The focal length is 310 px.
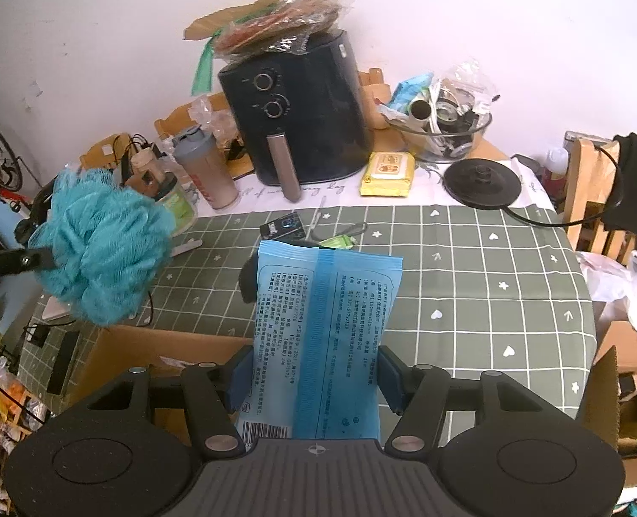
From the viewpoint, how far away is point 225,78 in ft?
1.636

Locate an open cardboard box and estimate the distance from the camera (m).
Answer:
(151,351), 0.320 m

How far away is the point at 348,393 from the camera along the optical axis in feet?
0.402

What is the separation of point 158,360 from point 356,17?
0.844m

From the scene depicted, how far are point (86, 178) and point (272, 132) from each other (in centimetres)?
40.1

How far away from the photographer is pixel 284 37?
410mm

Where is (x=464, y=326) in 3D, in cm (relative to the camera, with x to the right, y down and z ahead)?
(18.5, 8.4, 36.7)

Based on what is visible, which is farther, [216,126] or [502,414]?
[216,126]

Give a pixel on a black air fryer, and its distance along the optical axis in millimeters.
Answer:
(304, 122), 534 millimeters

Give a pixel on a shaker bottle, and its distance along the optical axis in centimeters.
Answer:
[206,173], 59.6 centimeters

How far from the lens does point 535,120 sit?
0.681 metres

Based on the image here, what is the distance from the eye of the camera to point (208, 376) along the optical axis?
3.84 inches

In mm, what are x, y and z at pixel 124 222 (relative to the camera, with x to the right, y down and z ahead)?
(-141, -28, 202)

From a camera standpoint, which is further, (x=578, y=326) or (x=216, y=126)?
(x=216, y=126)

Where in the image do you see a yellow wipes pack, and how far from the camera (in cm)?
(388, 175), 55.2 cm

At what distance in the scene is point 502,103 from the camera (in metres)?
0.686

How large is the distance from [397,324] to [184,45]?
1022mm

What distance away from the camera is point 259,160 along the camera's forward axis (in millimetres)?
630

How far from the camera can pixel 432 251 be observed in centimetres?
46.1

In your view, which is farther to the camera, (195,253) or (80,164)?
(80,164)

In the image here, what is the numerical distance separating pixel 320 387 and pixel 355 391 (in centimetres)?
1.5

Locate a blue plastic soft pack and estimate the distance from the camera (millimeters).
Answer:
[321,321], 134 millimeters
